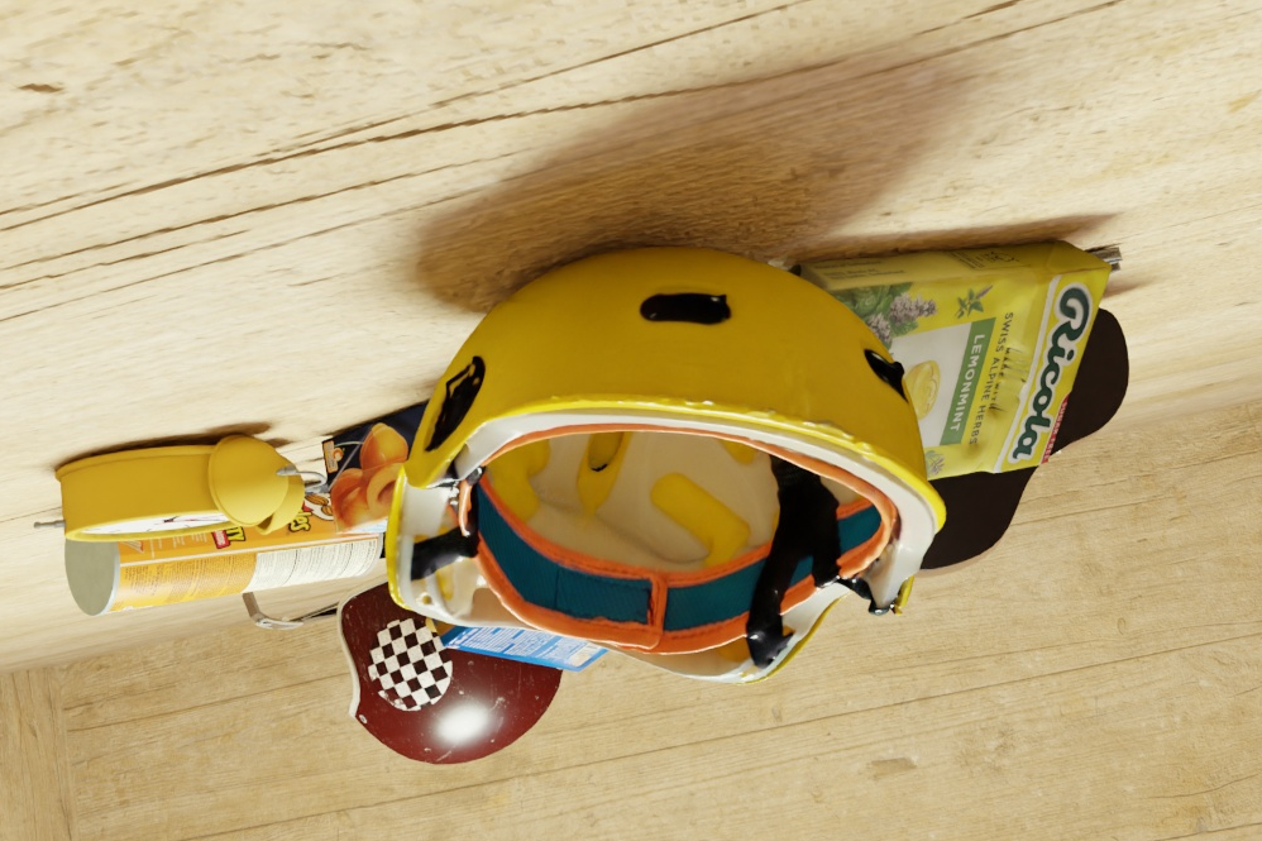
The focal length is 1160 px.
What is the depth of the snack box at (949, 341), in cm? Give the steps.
Edge pixels: (796, 266), (1115, 266)
True size ≈ 16.1 cm
Apparent size = 1115 − 796 = 319 px
Distance from the camera = focal length × true size / apparent size = 1160 × 16.1 / 319 = 58.5 cm
